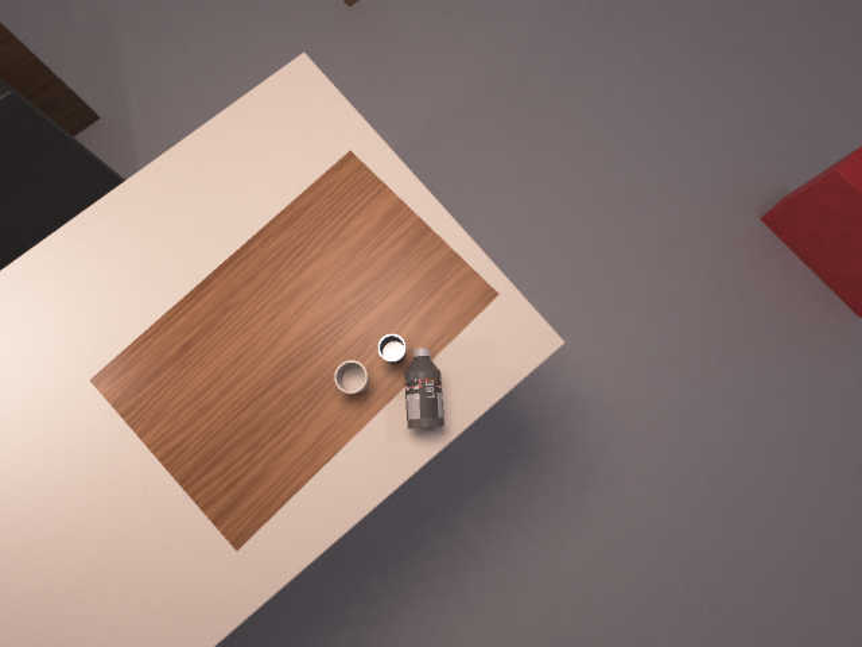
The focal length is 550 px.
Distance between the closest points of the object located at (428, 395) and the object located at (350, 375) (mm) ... 64
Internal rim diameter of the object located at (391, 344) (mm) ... 44
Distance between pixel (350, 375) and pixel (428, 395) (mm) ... 161
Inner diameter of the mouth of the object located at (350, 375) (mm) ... 51
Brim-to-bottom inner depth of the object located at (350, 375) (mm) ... 54
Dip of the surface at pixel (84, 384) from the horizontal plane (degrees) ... 0
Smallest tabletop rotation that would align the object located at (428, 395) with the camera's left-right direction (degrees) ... 86
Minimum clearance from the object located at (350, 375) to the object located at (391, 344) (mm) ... 34
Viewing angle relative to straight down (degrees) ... 11
